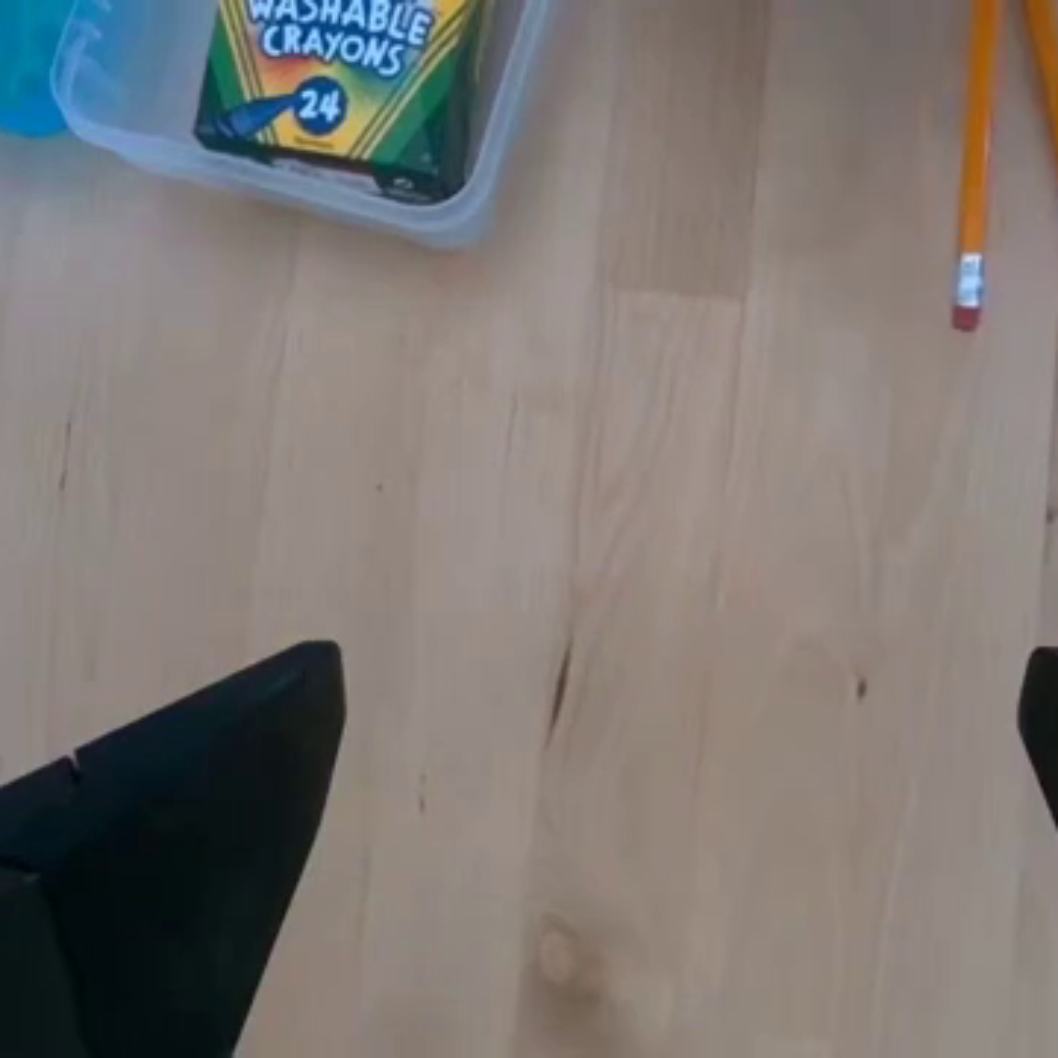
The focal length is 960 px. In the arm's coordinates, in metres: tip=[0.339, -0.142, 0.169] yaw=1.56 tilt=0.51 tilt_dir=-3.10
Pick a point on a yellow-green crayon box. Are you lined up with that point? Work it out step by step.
Yellow-green crayon box: pixel (339, 74)
Spot straight below the gripper: (649, 697)
Gap right in the image ~ -0.085 m
Gap up in the image ~ 0.170 m
Image right, in the arm's axes = (cos(yaw), sin(yaw)) = (cos(1.56), sin(1.56)) = (0.011, 1.000)
Image up, in the arm's axes = (-sin(yaw), cos(yaw)) = (-1.000, 0.011)
Move = gap right * image right + gap up * image up = -0.085 * (0.011, 1.000) + 0.170 * (-1.000, 0.011) = (-0.171, -0.083) m
Target = tip + move = (0.339, -0.142) + (-0.171, -0.083) = (0.168, -0.225) m
Distance to move = sqrt((-0.171)**2 + (-0.083)**2) = 0.190 m
Lined up (within 0.02 m)? 0.190 >= 0.02, so no
